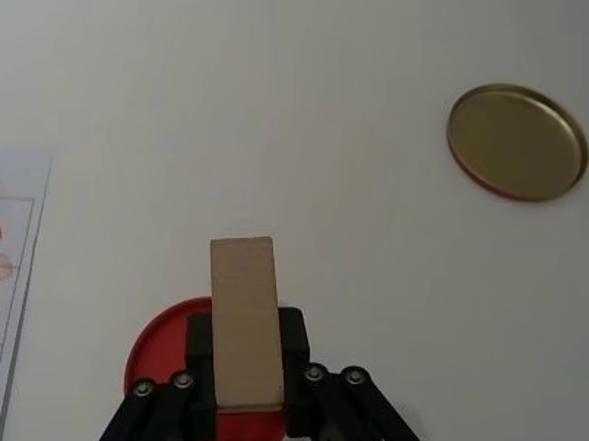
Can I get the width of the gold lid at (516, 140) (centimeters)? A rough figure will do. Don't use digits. Seven centimetres
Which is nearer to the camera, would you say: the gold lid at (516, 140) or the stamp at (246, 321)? The stamp
